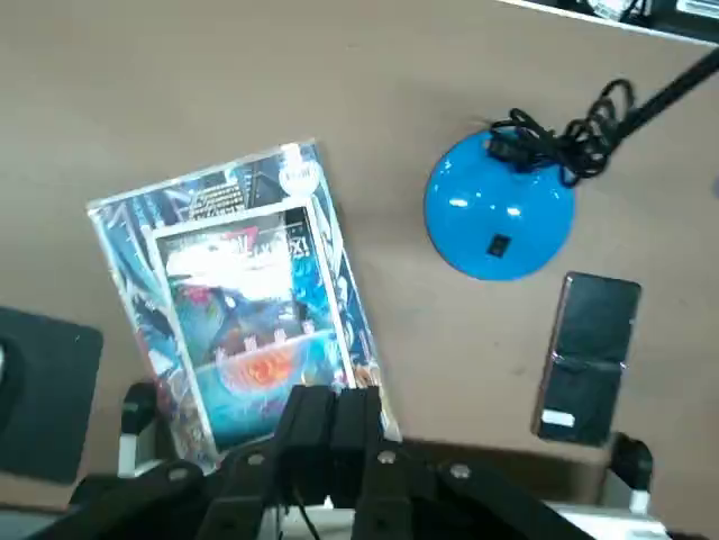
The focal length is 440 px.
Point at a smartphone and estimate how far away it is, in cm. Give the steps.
Position in the image: (585, 365)
Endpoints: (568, 442), (605, 277)
Size in pixels = √((605 − 568)² + (442 − 277)²) = 169 px
Actual size ≈ 16.7 cm
Distance = focal length × actual size ÷ size in pixels = 440 × 16.7 ÷ 169 = 43.5 cm
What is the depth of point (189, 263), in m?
0.39
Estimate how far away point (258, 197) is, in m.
0.40
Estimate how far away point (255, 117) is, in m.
0.39
